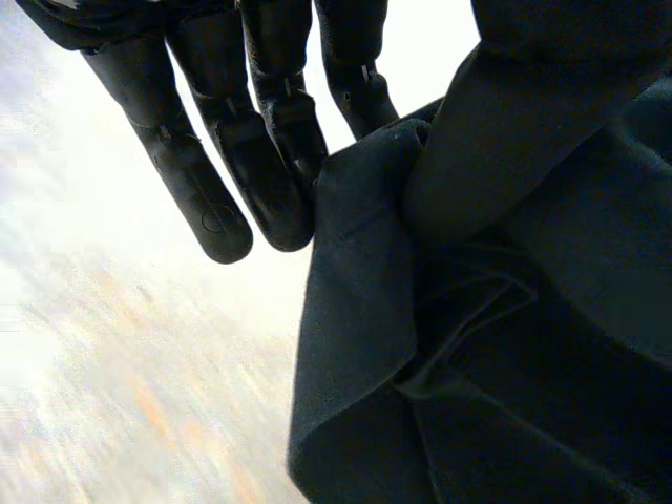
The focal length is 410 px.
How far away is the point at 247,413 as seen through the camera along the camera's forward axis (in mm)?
529

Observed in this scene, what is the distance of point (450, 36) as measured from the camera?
76.8 cm

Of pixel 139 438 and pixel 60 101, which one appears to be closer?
pixel 139 438

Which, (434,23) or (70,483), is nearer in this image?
(70,483)

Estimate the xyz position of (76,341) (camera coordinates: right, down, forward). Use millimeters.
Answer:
(-373, 124, 585)

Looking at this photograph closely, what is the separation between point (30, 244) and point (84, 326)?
0.613ft

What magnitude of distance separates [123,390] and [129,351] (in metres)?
0.052

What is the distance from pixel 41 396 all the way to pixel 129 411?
0.130 m

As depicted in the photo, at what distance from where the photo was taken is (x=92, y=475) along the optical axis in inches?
20.11

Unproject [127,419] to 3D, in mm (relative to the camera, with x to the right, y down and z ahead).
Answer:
(-274, 215, 535)

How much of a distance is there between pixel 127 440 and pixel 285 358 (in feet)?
0.736

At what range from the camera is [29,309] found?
2.004ft

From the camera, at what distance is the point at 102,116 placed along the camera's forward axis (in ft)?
2.503

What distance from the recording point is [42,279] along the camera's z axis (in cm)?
63.0

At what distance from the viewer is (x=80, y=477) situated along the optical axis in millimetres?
511

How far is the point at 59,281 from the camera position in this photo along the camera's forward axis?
0.626m

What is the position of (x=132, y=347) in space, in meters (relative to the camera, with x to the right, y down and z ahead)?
(-0.286, 0.129, 0.575)

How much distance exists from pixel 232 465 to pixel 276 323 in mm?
184

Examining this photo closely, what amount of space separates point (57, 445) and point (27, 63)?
0.756 metres

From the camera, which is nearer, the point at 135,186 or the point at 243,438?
the point at 243,438

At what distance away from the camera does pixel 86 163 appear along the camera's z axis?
71.8cm
